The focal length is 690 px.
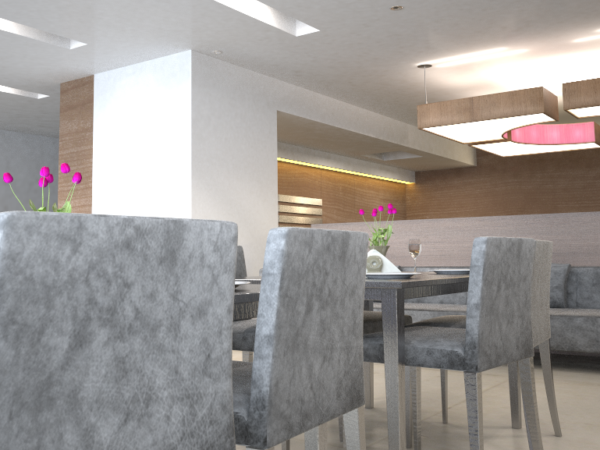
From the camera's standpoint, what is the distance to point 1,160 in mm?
9229

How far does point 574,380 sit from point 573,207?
7250 mm

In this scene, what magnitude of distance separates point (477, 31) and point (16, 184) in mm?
6694

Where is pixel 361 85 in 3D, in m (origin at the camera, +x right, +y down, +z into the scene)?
(0.65, -1.47, 7.23)

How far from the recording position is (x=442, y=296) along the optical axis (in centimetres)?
540

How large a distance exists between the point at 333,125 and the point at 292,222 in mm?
1913

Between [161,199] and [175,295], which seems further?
[161,199]

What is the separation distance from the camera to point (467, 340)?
78.7 inches

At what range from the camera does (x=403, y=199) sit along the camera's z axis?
479 inches

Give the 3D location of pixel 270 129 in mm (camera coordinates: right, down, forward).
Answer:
(-292, -938, 6749)

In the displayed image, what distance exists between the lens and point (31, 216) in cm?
75

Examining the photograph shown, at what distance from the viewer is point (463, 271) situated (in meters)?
2.76

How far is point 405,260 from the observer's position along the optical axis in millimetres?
5795

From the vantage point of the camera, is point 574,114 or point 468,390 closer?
point 468,390

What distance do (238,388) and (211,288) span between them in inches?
15.9

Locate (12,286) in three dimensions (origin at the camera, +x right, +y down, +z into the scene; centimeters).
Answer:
(-32, 7, 75)

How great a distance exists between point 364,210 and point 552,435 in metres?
8.22

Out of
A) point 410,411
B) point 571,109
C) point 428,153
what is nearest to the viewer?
point 410,411

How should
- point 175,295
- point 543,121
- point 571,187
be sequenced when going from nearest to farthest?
point 175,295, point 543,121, point 571,187

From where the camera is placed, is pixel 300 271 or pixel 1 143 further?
pixel 1 143

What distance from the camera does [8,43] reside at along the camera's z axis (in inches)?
217

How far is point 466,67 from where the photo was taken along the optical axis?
662 centimetres

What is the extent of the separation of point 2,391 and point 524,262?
5.89 feet
